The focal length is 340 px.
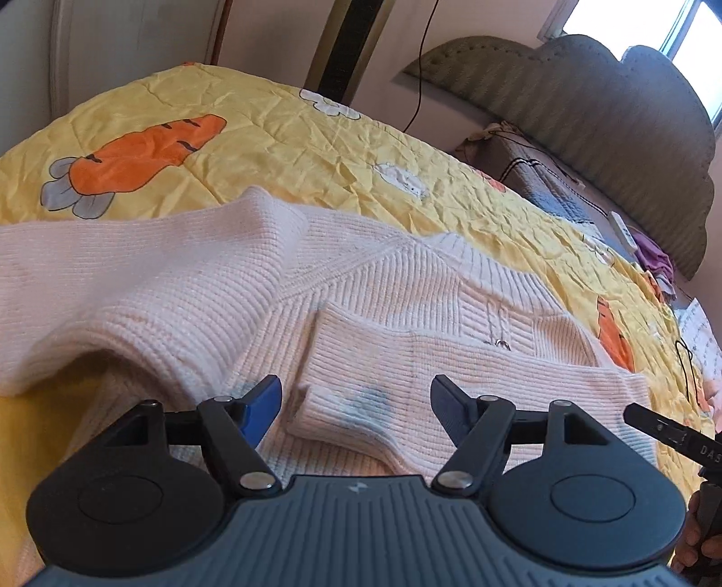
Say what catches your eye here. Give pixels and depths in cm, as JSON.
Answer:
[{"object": "padded grey headboard", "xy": [587, 90], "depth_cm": 87.0}, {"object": "pink sweater", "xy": [406, 316], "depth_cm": 23.8}, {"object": "folded sleeve cuff", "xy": [343, 407], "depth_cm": 16.1}]

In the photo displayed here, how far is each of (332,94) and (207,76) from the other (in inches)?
14.76

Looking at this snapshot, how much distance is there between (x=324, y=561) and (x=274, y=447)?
12.2 centimetres

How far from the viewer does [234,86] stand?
403 millimetres

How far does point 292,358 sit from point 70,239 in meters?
0.17

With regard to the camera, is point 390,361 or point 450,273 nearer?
point 390,361

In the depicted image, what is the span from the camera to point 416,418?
0.605ft

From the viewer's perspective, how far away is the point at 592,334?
347mm

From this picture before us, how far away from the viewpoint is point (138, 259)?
0.574 feet

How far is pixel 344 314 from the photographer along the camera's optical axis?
0.21 metres

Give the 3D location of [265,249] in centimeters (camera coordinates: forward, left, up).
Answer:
(18.0, 5.0, 2.8)

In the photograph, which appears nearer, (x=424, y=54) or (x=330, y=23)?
(x=330, y=23)

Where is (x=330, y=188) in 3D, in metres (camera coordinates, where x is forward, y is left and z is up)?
(0.308, 0.026, 0.107)

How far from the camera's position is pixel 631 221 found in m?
1.20

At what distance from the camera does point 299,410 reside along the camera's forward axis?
15.3 centimetres

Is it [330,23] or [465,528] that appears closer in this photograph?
[465,528]

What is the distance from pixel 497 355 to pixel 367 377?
114mm

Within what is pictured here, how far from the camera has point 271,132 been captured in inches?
13.60
